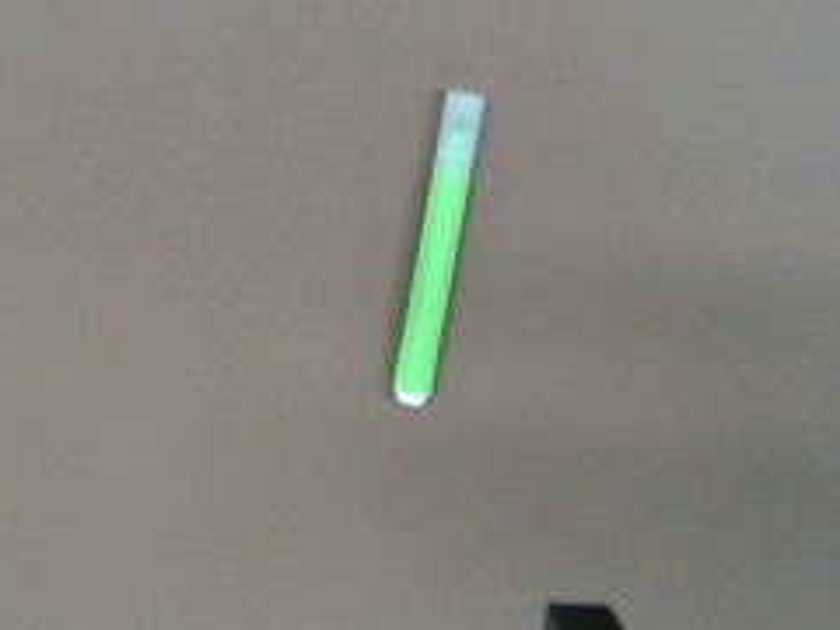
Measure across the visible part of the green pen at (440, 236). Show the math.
Real span ≈ 13.4 cm
Endpoints: (410, 405), (466, 91)
Span in pixels = √((466 − 410)² + (405 − 91)²) = 319 px
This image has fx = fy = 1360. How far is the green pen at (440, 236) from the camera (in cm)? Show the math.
Depth = focal length × real span / span in pixels = 1360 × 13.4 / 319 = 57.1 cm
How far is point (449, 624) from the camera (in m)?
0.59
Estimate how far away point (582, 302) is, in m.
0.57
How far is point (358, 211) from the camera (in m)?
0.56
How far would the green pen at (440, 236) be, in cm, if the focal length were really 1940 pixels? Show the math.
Depth = focal length × real span / span in pixels = 1940 × 13.4 / 319 = 81.5 cm
